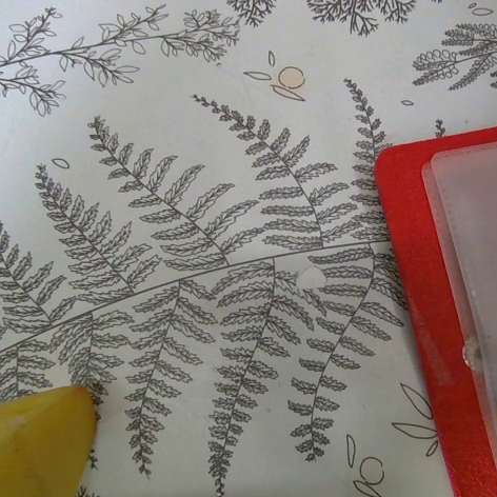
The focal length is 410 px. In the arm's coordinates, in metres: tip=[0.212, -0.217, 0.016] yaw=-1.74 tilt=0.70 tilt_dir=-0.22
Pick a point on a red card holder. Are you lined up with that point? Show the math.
Red card holder: at (476, 479)
Spot straight below the gripper: (295, 401)
Error right in the image ≈ 0.041 m
Error up in the image ≈ -0.017 m
Image right, in the arm's axes = (cos(yaw), sin(yaw)) = (cos(-1.74), sin(-1.74)) = (-0.168, -0.986)
Image up, in the arm's axes = (-sin(yaw), cos(yaw)) = (0.986, -0.168)
Move = error right · image right + error up · image up = 0.041 · (-0.168, -0.986) + (-0.017) · (0.986, -0.168) = (-0.024, -0.038) m
Goal = tip + move = (0.212, -0.217) + (-0.024, -0.038) = (0.188, -0.255) m
Length of the move = √((-0.024)² + (-0.038)²) = 0.045 m
Lined up (within 0.02 m)? 0.045 ≥ 0.02, so no
